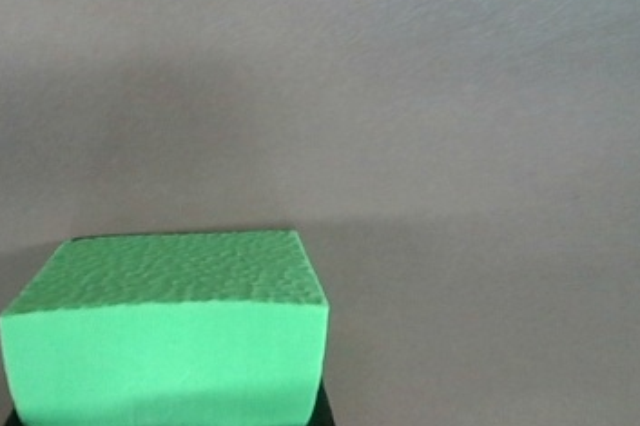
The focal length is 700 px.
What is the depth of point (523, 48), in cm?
17.5
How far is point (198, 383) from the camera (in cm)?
12.4
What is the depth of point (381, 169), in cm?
18.0
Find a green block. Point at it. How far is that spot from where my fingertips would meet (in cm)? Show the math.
Where the fingertips would meet: at (175, 405), depth ≈ 16.4 cm
Green block: at (164, 354), depth ≈ 12.4 cm
Ahead = object depth - fingertip depth = 12.4 - 16.4 = -4.0 cm
Right of the fingertips ≈ 0.1 cm
Down from the fingertips ≈ -2.4 cm
Distance = sqrt(ahead^2 + right^2 + down^2) = sqrt((-4.0)^2 + 0.1^2 + (-2.4)^2) = 4.7 cm
